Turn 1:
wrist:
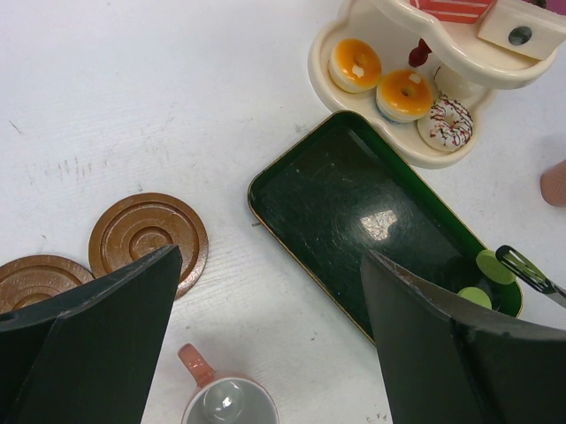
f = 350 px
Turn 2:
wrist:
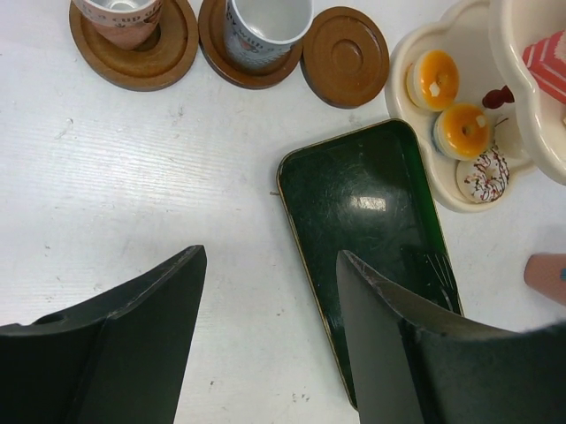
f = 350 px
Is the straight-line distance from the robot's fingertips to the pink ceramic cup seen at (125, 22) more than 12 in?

No

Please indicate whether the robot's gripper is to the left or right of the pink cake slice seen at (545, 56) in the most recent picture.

left

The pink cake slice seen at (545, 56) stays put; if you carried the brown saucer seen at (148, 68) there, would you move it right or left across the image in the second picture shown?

right

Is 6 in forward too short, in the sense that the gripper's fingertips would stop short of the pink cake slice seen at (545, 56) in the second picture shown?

Yes

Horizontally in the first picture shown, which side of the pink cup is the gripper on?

right

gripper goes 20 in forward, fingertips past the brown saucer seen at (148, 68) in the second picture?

Yes

